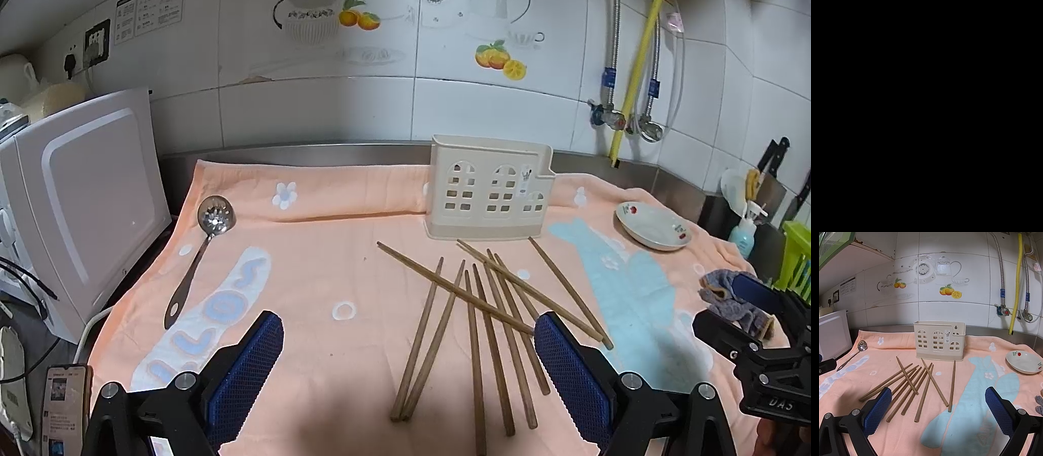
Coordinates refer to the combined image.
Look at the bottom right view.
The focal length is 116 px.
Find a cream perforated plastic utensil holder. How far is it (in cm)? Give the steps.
Pixel: (939, 340)
Edge pixels: (915, 340), (964, 342)
Apparent span = sqrt((964 - 915)**2 + (342 - 340)**2) = 49 px
Real span ~ 19.2 cm
Distance = focal length * real span / apparent span = 116 * 19.2 / 49 = 45.5 cm
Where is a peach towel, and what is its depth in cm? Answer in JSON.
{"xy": [892, 438], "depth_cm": 17.3}
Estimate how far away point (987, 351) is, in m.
0.510
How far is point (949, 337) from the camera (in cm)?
41.1
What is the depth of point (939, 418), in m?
0.225
